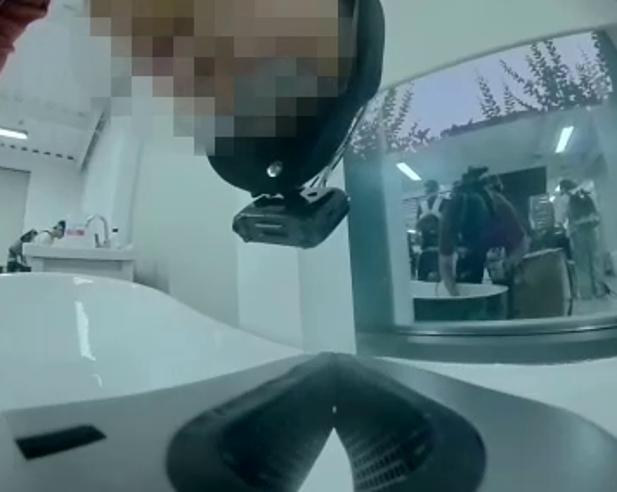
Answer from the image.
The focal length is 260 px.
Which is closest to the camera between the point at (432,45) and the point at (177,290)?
the point at (432,45)
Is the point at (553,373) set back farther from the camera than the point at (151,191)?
no
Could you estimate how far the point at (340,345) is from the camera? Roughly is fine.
60 cm
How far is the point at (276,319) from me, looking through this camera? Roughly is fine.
55 cm
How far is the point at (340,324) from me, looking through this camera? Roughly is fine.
61 cm
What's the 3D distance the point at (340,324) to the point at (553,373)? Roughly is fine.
48 cm
